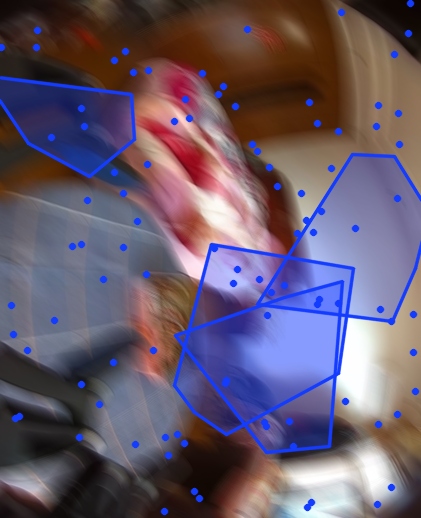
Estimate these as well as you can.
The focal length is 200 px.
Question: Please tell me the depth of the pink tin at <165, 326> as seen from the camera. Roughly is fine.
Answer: 39 cm

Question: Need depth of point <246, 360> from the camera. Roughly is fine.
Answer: 232 cm

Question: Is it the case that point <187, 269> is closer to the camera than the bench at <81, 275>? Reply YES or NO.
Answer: NO

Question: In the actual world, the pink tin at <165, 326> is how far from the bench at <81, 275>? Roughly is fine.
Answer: 20 cm

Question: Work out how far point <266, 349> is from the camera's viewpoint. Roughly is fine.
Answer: 225 cm

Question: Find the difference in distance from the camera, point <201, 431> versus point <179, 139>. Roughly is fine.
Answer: 68 cm

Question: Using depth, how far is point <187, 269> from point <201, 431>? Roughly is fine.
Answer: 166 cm

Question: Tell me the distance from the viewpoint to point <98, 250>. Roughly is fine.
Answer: 30 cm

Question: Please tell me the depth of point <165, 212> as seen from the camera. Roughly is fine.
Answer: 66 cm

